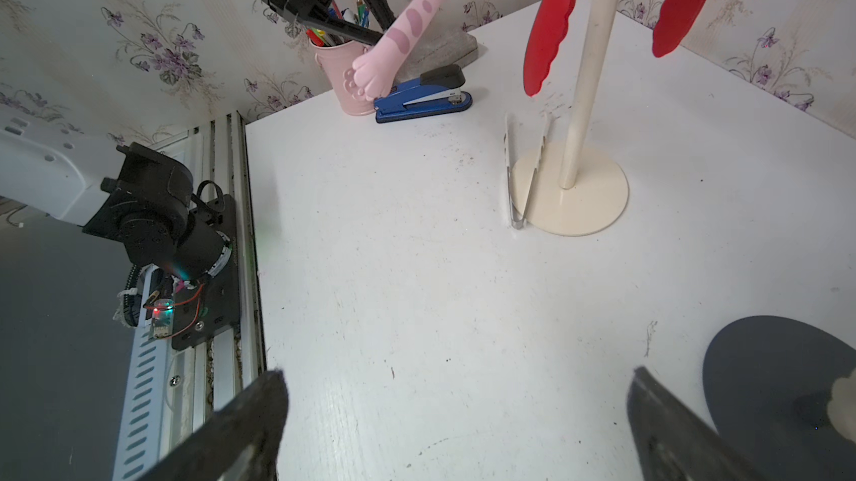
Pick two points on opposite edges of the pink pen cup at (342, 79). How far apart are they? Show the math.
Real span: about 10.7 cm
Endpoints: (339, 45), (345, 111)
Span in pixels = sqrt((345 - 339)^2 + (111 - 45)^2) = 66 px
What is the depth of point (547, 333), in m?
0.327
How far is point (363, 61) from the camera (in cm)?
24.2
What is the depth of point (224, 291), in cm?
39.5
